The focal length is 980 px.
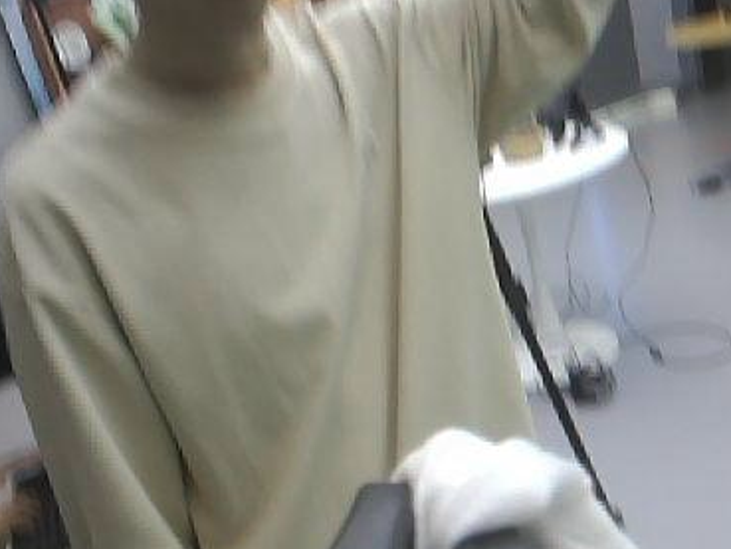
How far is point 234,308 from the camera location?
0.725 meters

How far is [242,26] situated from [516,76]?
0.245 metres

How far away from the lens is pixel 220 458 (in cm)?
73.8

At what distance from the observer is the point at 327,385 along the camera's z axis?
764mm

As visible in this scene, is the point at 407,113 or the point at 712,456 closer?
the point at 407,113

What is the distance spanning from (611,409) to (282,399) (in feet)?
7.305

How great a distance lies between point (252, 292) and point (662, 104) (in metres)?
5.347

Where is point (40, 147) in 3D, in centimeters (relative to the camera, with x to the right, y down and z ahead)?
(-22.6, -8.9, 70.8)

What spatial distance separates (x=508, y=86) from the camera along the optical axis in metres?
0.820

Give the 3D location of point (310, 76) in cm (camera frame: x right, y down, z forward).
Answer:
(-4.3, -15.4, 77.1)

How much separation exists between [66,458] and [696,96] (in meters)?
5.705

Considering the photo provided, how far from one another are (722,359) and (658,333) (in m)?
0.310

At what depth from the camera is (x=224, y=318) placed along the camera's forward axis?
2.370 feet

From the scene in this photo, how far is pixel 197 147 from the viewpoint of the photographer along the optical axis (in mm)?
722

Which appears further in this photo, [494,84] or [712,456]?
[712,456]

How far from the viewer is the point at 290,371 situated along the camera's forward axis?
29.35 inches

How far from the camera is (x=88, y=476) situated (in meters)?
0.710

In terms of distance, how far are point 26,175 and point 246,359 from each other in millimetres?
198

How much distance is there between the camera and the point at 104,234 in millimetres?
697

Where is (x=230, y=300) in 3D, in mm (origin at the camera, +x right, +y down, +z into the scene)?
(-98, 19, 723)
